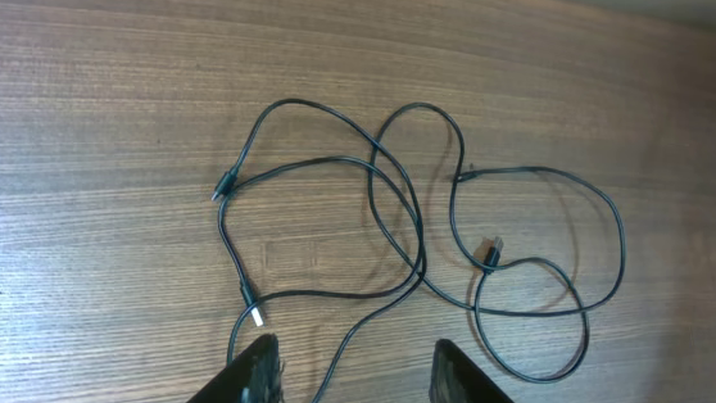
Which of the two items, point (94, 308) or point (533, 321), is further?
point (533, 321)

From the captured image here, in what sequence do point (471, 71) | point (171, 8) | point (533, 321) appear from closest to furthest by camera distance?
point (171, 8), point (533, 321), point (471, 71)

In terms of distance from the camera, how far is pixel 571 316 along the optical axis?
371 millimetres

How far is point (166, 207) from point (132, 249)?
0.035 m

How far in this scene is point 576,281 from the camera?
38.3 cm

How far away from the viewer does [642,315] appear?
39.8cm

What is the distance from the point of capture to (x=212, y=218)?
29.5 cm

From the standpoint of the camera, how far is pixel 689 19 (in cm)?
56.4

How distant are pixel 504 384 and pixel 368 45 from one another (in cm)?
31.5

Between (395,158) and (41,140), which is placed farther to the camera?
(395,158)

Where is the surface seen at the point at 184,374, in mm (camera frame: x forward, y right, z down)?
(262, -111, 110)

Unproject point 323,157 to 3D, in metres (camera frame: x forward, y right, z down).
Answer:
(0.336, -0.027, -0.035)

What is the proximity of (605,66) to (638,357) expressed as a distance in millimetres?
324

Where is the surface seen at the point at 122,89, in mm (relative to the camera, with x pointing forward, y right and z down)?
(301, -169, -81)

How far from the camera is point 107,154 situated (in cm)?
28.5

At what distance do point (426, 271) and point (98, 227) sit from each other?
23.8 cm

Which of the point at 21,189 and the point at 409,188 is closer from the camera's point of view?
the point at 21,189

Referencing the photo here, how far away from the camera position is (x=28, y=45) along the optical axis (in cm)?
28.9

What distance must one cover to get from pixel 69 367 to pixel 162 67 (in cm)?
21.3

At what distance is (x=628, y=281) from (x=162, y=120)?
44.4 cm

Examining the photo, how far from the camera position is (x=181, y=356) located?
0.265 metres

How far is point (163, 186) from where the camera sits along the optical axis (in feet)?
0.953

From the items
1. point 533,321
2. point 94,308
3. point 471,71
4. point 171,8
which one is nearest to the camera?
point 94,308
